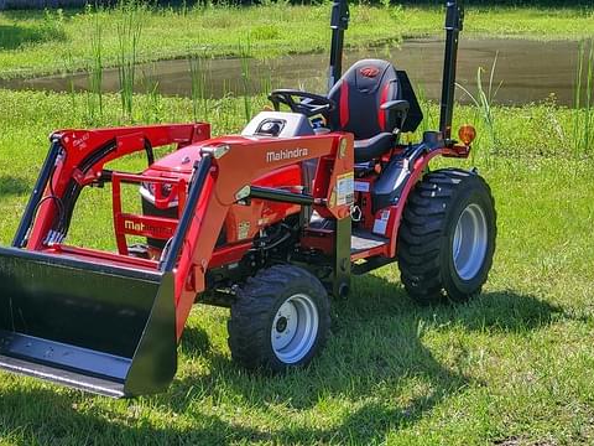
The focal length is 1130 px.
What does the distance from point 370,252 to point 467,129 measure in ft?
3.57

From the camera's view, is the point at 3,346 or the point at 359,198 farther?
the point at 359,198

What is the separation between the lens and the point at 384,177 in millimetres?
6556

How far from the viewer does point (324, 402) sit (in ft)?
17.0

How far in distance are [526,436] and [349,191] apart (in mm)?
1780

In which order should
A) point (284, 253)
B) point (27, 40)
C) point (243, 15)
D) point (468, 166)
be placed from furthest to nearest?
point (243, 15) > point (27, 40) > point (468, 166) > point (284, 253)

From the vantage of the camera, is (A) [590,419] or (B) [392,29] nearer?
(A) [590,419]

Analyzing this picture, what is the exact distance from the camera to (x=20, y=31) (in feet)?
87.5

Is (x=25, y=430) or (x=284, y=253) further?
(x=284, y=253)

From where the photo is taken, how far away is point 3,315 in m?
5.30

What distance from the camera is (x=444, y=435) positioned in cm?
484

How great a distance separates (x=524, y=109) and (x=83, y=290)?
10435mm

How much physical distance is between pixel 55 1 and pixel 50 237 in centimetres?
3143

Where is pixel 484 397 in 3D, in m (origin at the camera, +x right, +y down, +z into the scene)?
(0.87, 0.80, 5.26)

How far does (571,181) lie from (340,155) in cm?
473

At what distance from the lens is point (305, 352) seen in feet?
18.3

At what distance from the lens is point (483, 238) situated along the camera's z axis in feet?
23.2

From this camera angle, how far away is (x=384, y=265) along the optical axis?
22.9 ft

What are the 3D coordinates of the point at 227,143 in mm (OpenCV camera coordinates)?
(-334, -382, 5400)

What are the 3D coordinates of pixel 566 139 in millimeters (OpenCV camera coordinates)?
(2816, -874, 11904)

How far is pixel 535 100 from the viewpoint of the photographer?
16.5 m

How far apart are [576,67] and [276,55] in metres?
5.97

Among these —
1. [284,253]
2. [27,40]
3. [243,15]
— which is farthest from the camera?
[243,15]
